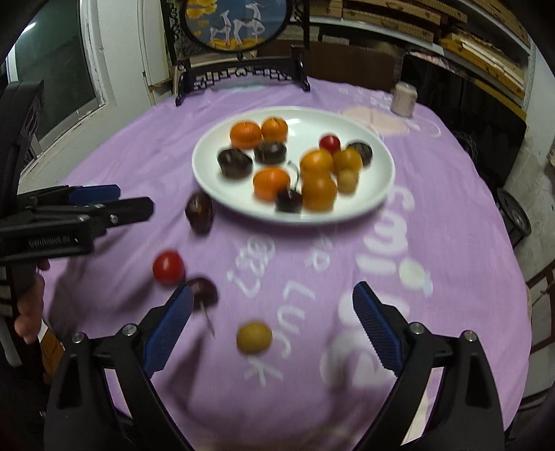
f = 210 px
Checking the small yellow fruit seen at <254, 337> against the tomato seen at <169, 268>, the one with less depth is the small yellow fruit.
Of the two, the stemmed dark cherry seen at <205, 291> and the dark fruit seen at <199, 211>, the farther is the dark fruit.
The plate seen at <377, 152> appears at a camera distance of 257 millimetres.
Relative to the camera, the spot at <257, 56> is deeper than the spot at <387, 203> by 780 millimetres.
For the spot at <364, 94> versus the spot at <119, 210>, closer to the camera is the spot at <119, 210>.
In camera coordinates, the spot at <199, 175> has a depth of 218 millimetres.
